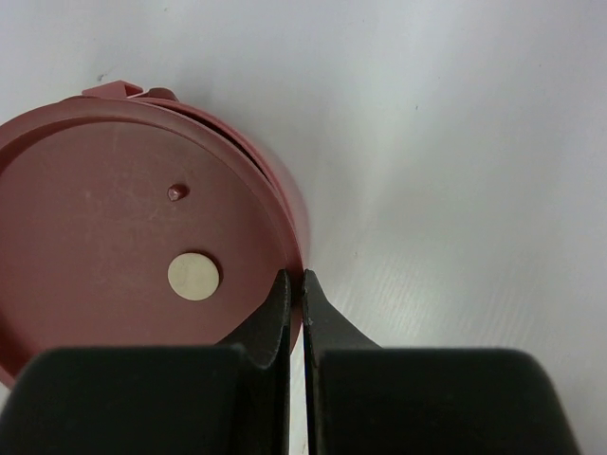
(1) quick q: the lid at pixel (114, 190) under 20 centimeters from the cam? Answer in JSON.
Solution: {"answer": true}
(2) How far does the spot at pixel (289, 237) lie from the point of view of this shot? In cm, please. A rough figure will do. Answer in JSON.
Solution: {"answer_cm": 14}
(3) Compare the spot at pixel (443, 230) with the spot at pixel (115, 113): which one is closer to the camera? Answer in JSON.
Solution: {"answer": "spot at pixel (115, 113)"}
